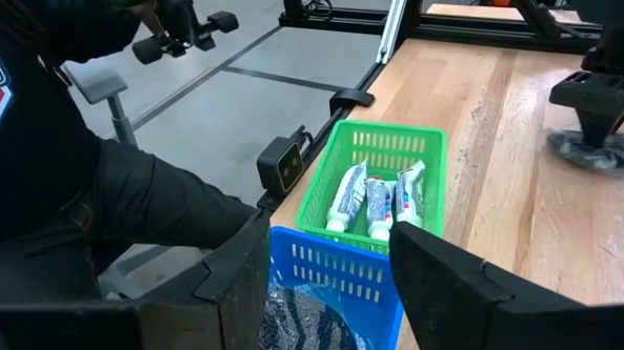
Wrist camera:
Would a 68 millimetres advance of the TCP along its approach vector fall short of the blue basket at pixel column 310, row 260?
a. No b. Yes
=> b
